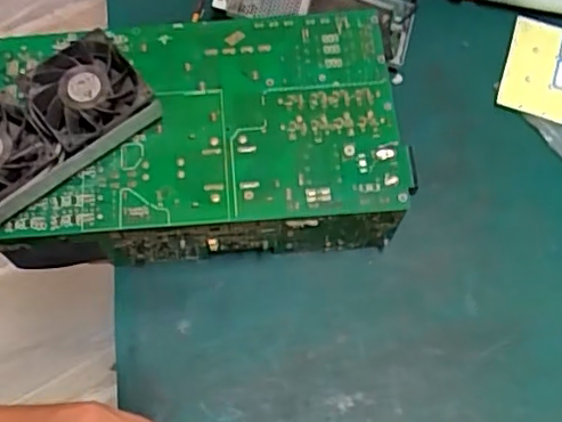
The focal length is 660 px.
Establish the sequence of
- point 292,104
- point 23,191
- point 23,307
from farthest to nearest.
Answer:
point 23,307 > point 292,104 > point 23,191

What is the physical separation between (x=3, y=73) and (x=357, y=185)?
35.5 centimetres

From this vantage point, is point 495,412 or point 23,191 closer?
point 23,191

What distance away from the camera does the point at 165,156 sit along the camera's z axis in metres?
0.604

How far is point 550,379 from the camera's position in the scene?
651 millimetres

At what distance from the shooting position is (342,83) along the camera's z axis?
2.089ft

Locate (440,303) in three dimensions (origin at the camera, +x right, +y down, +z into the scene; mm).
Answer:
(158, 92, 669)

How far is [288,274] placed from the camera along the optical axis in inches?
26.60

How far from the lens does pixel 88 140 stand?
0.566m

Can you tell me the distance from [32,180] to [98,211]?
6.3 cm

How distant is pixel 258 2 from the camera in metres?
0.772

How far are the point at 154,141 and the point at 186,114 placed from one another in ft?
0.135

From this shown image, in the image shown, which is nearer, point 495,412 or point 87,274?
point 495,412

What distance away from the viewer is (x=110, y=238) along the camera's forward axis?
602mm

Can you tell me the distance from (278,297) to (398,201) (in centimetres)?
16.0

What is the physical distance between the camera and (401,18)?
0.774m

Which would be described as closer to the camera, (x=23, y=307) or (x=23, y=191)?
(x=23, y=191)

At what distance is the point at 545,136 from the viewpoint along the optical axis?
753 mm

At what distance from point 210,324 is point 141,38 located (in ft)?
0.961

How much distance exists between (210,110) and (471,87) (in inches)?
12.65

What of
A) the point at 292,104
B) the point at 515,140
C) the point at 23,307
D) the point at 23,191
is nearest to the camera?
the point at 23,191

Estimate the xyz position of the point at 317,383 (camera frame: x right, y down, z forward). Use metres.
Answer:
(0.035, 0.167, 0.643)

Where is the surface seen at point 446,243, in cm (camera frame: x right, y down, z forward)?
(16.8, 3.3, 68.9)
